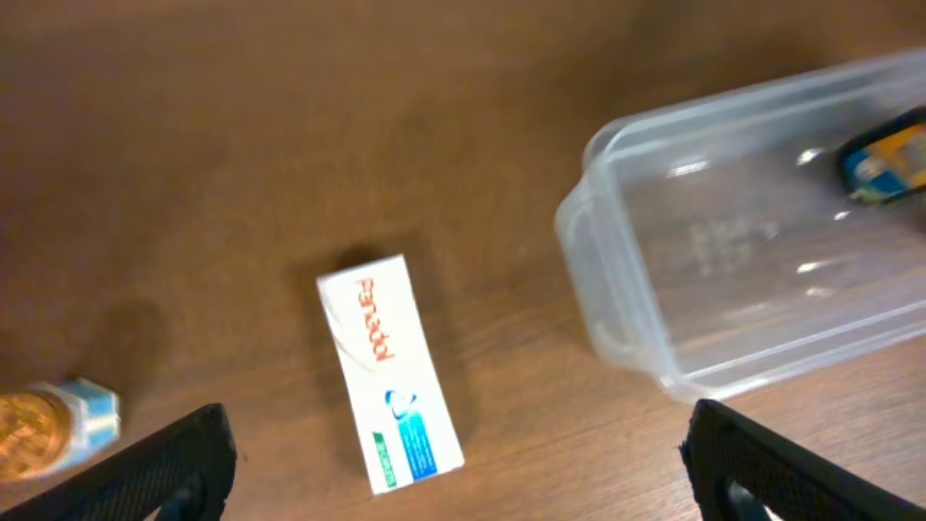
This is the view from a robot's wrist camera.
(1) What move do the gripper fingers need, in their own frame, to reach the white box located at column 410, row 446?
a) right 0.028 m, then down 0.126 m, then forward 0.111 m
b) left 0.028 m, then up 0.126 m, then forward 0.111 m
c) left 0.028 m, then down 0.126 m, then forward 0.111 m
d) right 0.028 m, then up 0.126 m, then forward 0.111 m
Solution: c
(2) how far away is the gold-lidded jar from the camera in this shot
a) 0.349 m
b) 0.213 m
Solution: b
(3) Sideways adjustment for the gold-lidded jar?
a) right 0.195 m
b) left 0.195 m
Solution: b
